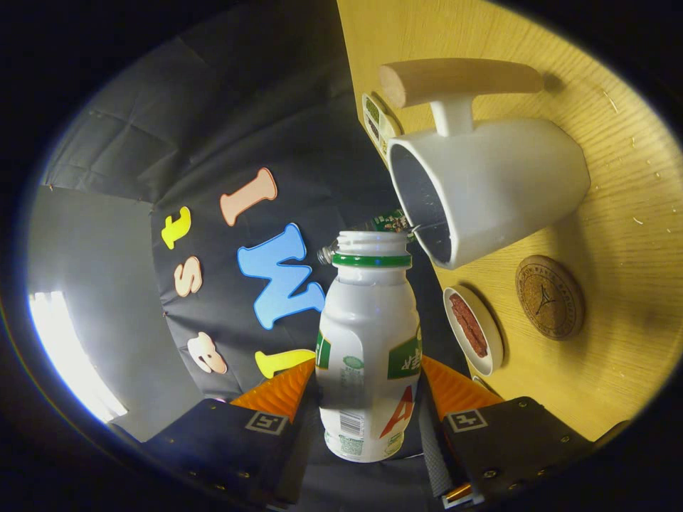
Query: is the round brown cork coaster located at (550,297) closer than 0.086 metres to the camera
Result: no
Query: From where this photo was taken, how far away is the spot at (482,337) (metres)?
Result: 0.323 metres, roughly.
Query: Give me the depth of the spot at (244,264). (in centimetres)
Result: 84.1 centimetres.
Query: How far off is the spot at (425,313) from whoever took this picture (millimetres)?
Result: Maybe 656 millimetres.
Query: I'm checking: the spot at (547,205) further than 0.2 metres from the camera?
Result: no
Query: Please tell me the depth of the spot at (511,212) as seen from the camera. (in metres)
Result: Roughly 0.092 metres from the viewpoint.
